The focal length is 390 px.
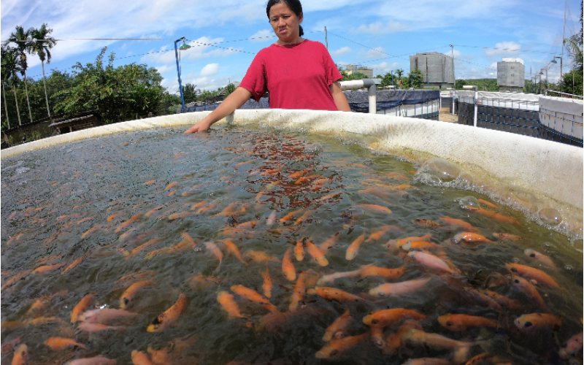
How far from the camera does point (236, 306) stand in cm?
167

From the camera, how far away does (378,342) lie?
1411mm

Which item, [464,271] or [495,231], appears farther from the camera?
[495,231]

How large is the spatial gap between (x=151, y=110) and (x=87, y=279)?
101ft

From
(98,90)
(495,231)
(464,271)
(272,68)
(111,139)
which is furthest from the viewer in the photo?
(98,90)

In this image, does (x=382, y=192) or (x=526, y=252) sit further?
(x=382, y=192)

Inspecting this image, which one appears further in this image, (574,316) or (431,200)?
(431,200)

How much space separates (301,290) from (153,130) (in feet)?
19.0

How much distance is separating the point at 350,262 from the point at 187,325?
2.72 feet

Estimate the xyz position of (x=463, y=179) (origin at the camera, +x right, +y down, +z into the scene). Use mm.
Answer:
(1277, -19, 2869)

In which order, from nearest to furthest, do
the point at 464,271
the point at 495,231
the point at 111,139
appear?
1. the point at 464,271
2. the point at 495,231
3. the point at 111,139

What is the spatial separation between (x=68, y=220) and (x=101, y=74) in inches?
1172

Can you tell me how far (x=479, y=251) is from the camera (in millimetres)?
1931

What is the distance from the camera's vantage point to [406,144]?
374cm

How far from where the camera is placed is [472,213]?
92.4 inches

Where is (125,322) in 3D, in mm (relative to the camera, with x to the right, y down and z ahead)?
(-715, 599, 1656)

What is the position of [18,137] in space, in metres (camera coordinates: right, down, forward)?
(-13.81, -2.27, 19.52)

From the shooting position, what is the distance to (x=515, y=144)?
253 centimetres

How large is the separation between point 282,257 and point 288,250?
73mm

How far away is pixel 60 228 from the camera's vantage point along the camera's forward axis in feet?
8.99

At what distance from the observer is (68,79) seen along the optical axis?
66.1m

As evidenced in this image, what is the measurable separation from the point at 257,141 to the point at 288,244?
2.82 m

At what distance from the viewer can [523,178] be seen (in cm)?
245
